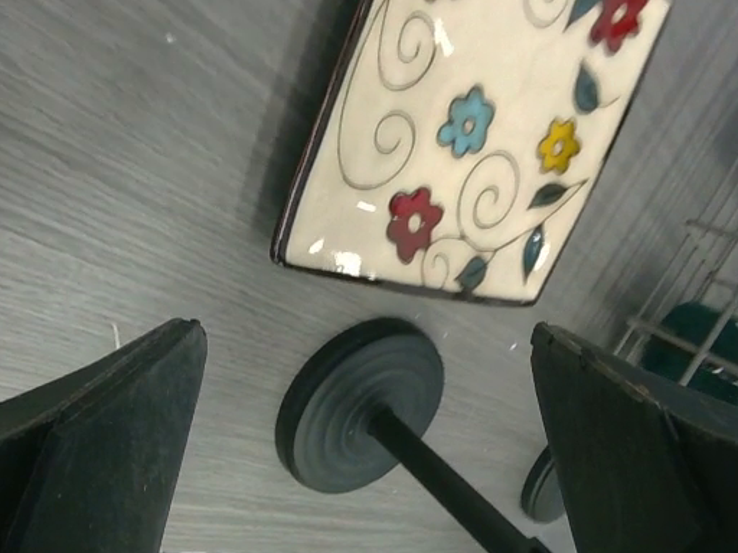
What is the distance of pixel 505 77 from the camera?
0.284 meters

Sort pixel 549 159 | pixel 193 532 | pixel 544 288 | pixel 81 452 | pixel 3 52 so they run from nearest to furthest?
pixel 81 452
pixel 3 52
pixel 193 532
pixel 549 159
pixel 544 288

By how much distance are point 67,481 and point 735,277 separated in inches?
27.87

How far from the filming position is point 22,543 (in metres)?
0.073

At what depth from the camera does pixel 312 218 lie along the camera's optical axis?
24.2 cm

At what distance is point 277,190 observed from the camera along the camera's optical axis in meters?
0.249

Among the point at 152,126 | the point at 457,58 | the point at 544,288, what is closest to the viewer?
the point at 152,126

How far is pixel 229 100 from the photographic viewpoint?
8.63 inches

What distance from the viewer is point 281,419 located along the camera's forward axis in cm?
30.3

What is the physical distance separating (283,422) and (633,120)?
1.019 feet

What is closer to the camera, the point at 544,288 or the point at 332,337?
the point at 332,337

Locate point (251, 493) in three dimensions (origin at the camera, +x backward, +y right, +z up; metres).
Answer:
(-0.318, -0.065, -0.121)

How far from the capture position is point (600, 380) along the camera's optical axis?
0.337ft

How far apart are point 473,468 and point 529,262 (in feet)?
0.636

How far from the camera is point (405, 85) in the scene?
0.818 feet

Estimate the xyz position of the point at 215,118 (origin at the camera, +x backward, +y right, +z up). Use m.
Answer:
(-0.219, -0.060, 0.061)

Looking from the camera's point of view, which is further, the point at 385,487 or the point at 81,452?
the point at 385,487

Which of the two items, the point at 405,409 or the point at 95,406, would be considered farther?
the point at 405,409

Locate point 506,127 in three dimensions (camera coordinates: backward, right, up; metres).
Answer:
(-0.300, 0.074, 0.080)

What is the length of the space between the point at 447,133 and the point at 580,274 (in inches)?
8.38

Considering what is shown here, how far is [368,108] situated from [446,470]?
0.180 m

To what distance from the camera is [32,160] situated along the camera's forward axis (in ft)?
0.619

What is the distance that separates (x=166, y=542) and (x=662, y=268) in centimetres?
46.2
